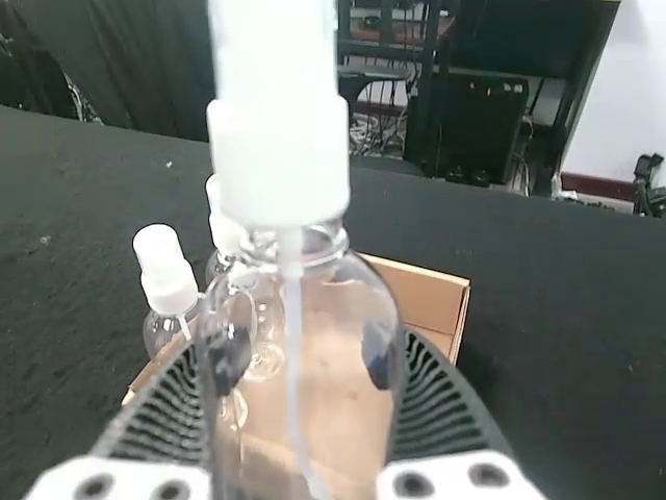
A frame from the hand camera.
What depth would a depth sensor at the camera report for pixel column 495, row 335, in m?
0.311 metres
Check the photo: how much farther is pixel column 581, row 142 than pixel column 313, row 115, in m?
1.593 metres
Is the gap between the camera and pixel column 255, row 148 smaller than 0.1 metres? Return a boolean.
true
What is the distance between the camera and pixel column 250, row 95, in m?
0.078 metres
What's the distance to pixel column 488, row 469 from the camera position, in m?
0.079 metres
